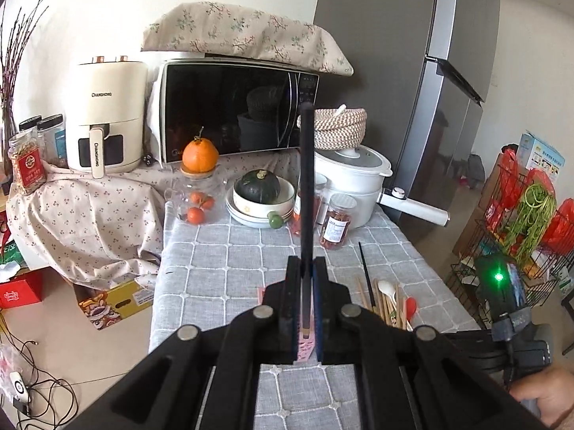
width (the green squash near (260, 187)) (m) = 0.106
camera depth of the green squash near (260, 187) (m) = 0.550
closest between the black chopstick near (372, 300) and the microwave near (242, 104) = black chopstick
